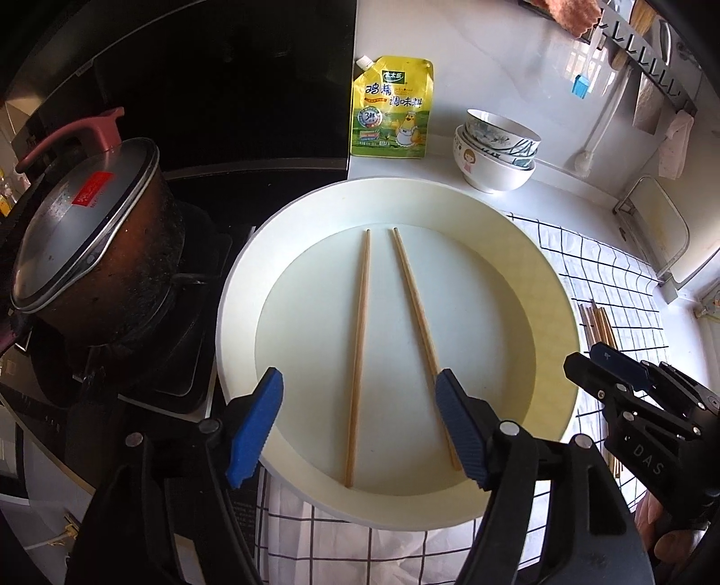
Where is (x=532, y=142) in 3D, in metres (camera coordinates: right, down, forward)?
(0.228, -0.210, 0.264)

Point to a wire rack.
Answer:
(652, 234)

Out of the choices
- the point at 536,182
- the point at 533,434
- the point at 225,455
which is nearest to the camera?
the point at 225,455

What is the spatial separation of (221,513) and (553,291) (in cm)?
27.6

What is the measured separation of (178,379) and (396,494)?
0.21 metres

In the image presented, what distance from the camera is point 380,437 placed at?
18.6 cm

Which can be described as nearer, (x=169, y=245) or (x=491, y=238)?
(x=169, y=245)

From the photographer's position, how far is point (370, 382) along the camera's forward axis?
0.679 feet

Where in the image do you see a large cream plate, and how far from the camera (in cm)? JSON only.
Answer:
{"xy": [553, 288], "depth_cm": 20.9}

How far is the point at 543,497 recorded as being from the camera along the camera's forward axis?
0.572 ft

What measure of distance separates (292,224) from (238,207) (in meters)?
0.15

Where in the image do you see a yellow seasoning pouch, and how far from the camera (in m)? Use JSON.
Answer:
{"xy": [391, 112], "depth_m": 0.349}

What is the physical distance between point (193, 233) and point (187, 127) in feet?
0.73

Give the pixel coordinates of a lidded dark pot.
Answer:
(90, 251)

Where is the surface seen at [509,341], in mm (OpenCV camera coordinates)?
(142, 38, 233)

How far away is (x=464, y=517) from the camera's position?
0.12m

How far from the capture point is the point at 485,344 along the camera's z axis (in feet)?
0.75

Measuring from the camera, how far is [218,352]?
0.501 ft

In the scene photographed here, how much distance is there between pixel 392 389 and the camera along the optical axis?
20.5cm

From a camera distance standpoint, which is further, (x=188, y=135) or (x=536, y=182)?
(x=536, y=182)

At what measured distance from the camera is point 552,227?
1.071ft
